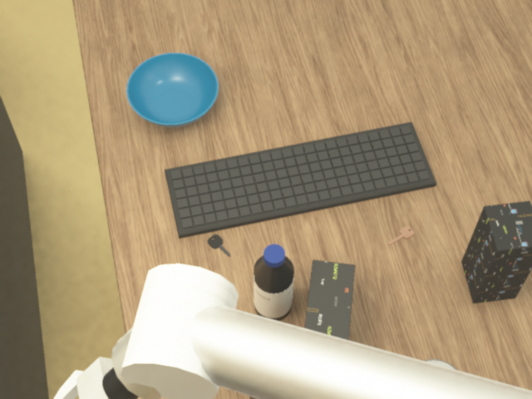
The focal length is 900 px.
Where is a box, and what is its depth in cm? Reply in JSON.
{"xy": [499, 252], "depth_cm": 124.9}
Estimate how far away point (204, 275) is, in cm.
92.7
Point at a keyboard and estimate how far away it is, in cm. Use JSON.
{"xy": [297, 179], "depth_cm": 149.0}
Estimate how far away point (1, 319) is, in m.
1.708
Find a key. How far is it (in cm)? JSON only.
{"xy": [217, 243], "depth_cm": 144.1}
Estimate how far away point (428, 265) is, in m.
1.426
